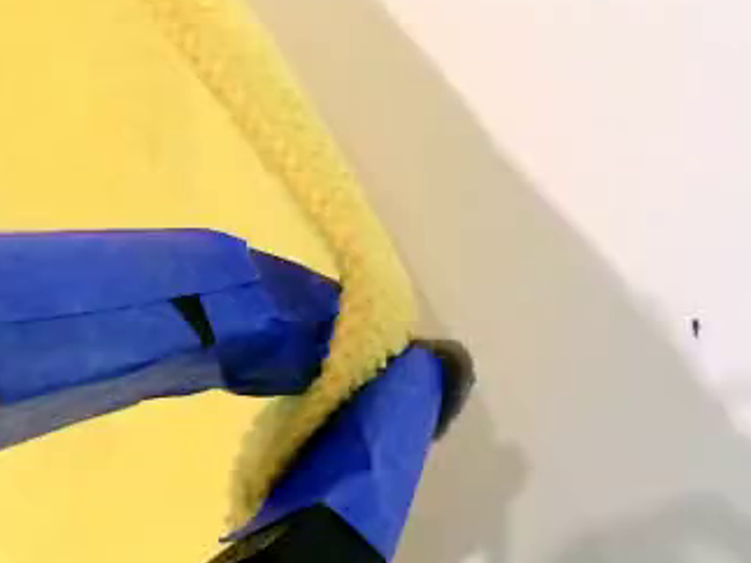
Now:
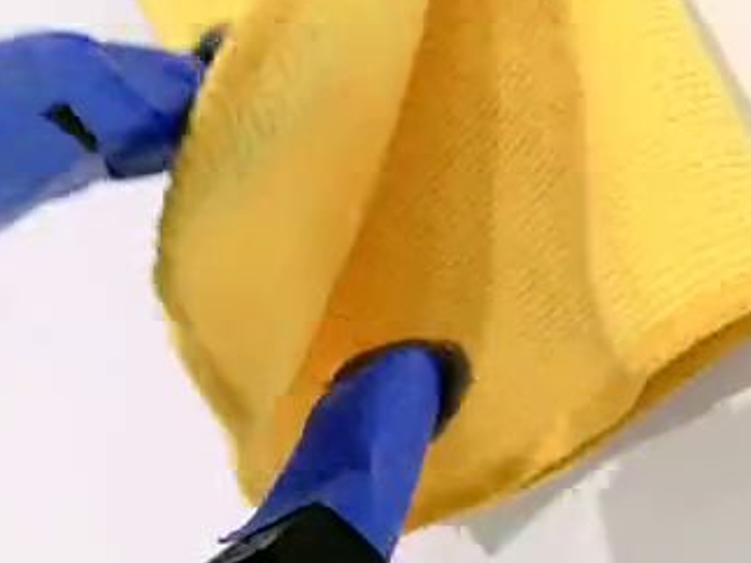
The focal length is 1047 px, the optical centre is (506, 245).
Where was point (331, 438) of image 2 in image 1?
on the gripper
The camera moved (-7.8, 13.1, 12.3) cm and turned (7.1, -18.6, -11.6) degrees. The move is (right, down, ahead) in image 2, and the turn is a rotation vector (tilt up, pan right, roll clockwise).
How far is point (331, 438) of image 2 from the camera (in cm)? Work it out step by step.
In image 1: it moves with the camera, so can't triangulate
Depth: about 11.8 cm
